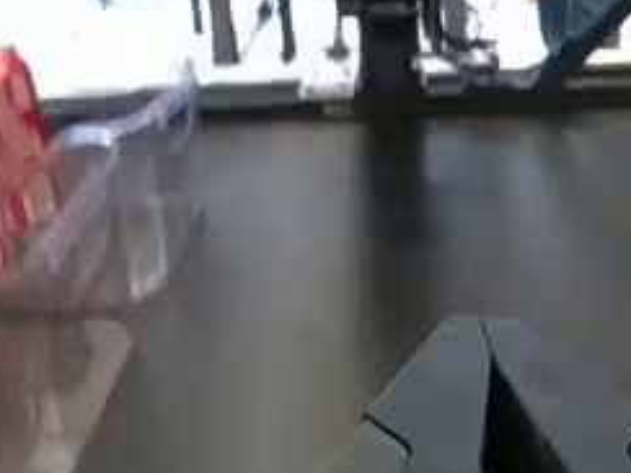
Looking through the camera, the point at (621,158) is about 0.61 metres away.
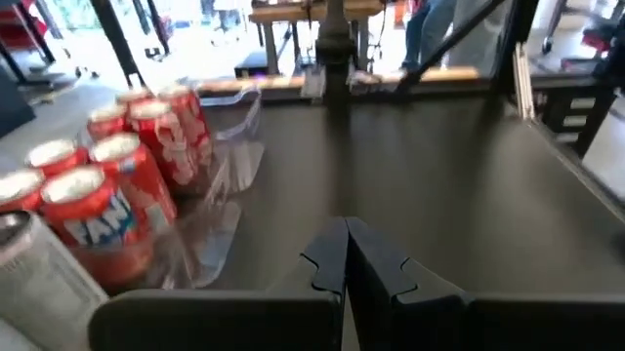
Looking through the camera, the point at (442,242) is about 0.39 metres away.
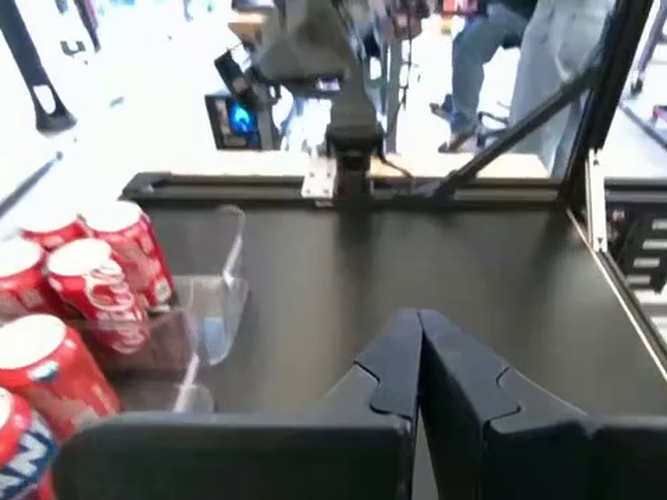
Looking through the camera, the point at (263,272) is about 0.62 metres away.
